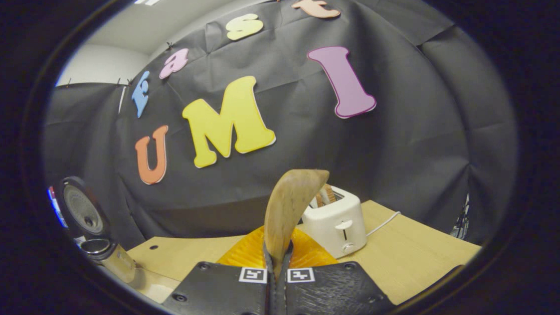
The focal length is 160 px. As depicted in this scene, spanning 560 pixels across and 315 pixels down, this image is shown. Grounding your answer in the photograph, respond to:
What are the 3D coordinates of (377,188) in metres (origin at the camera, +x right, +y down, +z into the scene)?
(0.360, 0.125, 0.521)

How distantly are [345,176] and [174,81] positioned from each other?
95.4cm

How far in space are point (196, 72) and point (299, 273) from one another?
88.0 centimetres

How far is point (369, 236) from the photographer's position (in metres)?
0.351

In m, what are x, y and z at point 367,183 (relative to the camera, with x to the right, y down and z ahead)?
(0.317, 0.102, 0.524)

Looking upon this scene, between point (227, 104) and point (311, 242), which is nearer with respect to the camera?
point (311, 242)

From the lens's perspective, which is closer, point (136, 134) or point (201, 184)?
point (201, 184)

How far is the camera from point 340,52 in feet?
1.531

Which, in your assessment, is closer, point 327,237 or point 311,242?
point 311,242

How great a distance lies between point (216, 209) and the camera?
58.5cm

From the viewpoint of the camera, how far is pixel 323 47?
48.2 cm

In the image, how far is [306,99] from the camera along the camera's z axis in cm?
50.8

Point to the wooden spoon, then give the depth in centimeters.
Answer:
(289, 210), 9.3 centimeters

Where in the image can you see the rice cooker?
[102,249]

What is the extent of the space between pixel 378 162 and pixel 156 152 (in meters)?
0.984

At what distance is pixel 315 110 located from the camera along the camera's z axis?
1.652ft

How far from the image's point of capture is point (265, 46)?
546 mm

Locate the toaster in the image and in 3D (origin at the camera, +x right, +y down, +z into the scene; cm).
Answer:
[333, 220], at (11.0, 14.3, 29.9)

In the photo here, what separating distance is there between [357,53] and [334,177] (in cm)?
54.0

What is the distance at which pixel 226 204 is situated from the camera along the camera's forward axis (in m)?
0.576
